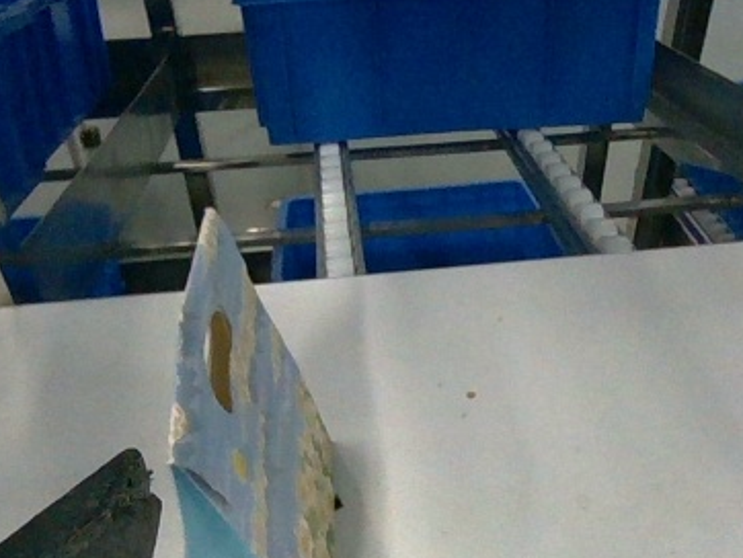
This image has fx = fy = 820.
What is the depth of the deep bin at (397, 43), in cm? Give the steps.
Actual size: about 43.3 cm
Edges: (250, 52), (654, 28)
Apparent size = sqrt((654 - 250)^2 + (52 - 28)^2) = 405 px
Depth = focal length * actual size / apparent size = 820 * 43.3 / 405 = 87.7 cm
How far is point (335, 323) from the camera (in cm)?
50.3
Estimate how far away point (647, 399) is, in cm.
44.8
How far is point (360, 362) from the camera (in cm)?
47.6
